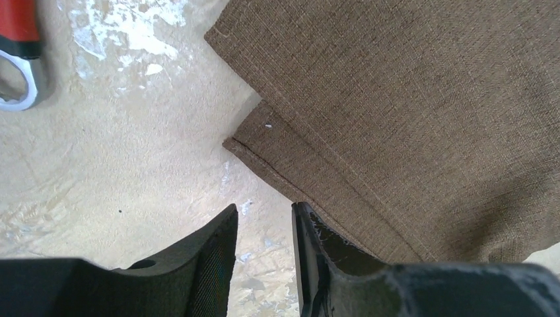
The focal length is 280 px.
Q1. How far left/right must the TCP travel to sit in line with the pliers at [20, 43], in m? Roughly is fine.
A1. 0.10 left

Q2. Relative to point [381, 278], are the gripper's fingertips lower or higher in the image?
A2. higher

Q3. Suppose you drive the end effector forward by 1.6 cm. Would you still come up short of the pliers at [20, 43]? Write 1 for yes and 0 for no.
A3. 1

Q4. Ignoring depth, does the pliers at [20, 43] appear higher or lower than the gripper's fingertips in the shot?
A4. higher

